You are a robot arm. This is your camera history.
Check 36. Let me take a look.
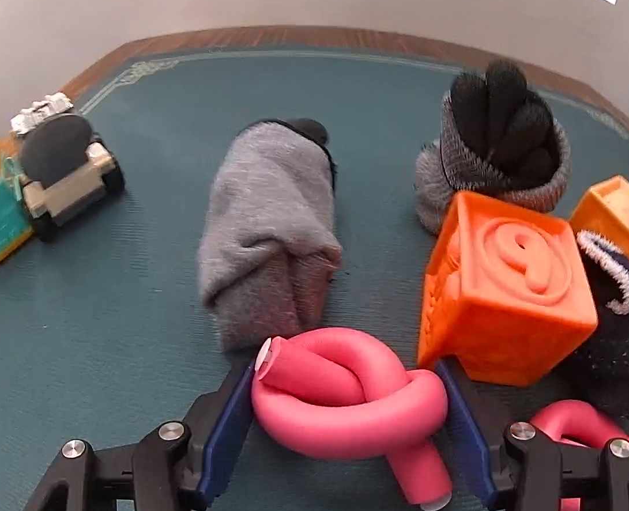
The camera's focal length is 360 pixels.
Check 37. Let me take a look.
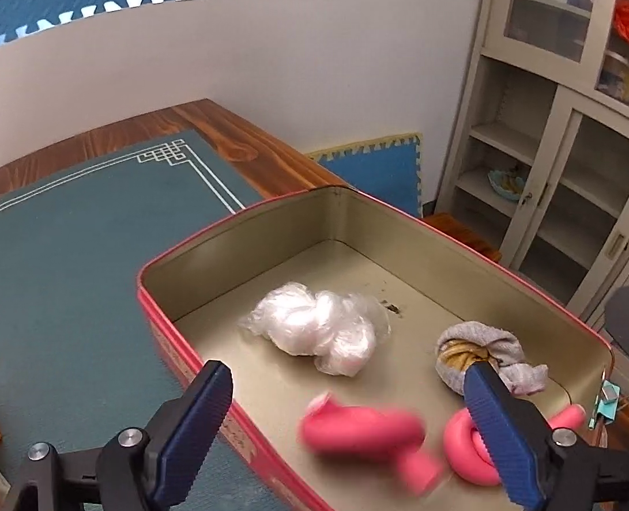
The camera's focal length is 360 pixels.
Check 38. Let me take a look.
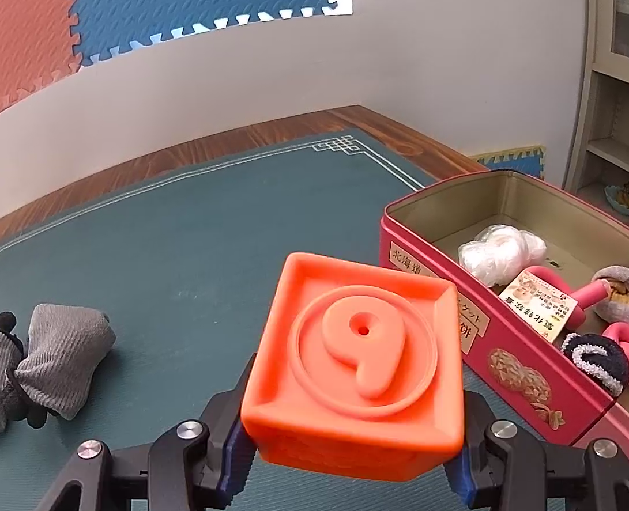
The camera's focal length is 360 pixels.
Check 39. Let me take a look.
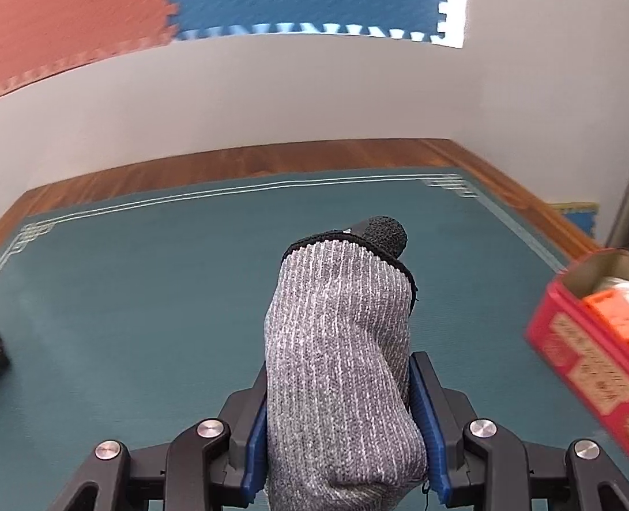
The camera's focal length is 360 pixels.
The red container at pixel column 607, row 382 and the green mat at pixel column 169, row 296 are 37.7 centimetres apart.
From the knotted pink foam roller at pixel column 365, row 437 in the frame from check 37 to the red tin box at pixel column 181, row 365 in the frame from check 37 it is 9.7 centimetres.
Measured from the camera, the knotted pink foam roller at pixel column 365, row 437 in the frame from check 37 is 13.8 centimetres away.
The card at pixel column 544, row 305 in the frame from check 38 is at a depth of 17.8 centimetres.
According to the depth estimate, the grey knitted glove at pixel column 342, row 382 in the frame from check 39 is 7.9 centimetres from the camera.
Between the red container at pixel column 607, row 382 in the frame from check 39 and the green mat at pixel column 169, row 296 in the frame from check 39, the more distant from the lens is the green mat.
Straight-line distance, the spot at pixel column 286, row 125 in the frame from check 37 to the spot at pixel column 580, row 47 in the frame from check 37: 97.0 centimetres.
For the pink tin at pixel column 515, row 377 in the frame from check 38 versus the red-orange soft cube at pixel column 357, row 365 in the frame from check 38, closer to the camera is the red-orange soft cube.
